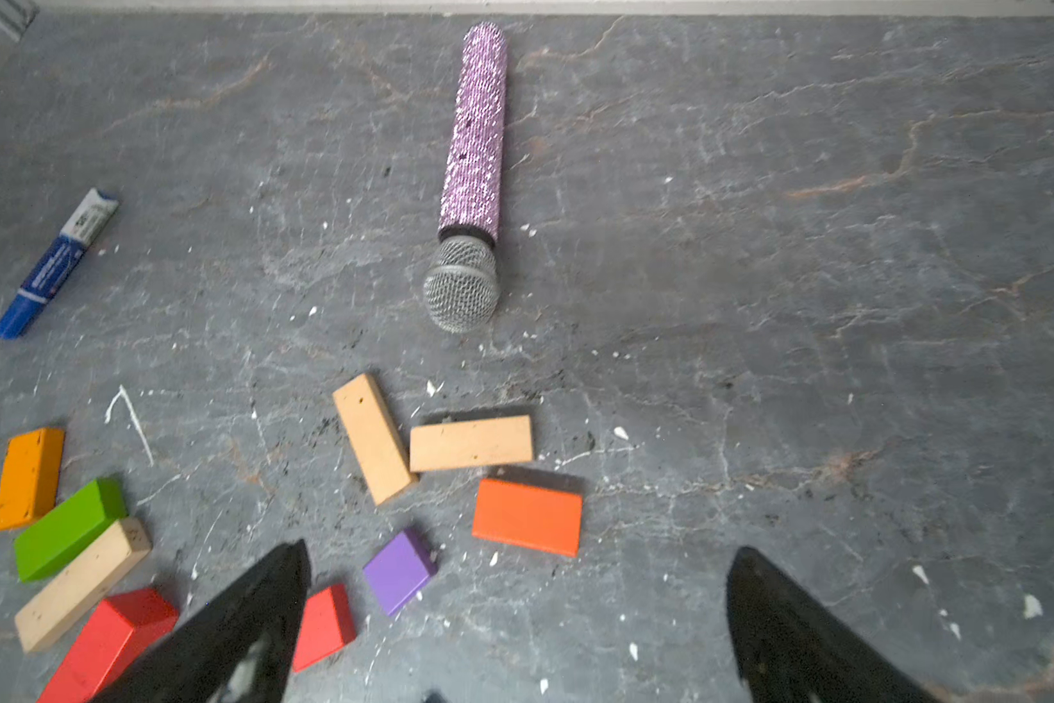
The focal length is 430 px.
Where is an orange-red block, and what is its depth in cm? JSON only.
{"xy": [527, 517], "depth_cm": 24.3}
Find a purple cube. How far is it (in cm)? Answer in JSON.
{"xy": [399, 570], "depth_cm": 24.2}
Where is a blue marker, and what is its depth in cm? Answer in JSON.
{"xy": [96, 210], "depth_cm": 36.9}
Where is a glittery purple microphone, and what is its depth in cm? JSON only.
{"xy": [460, 281], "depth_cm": 26.2}
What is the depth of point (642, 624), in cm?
23.1
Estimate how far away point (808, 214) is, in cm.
29.6
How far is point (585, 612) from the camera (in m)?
0.24
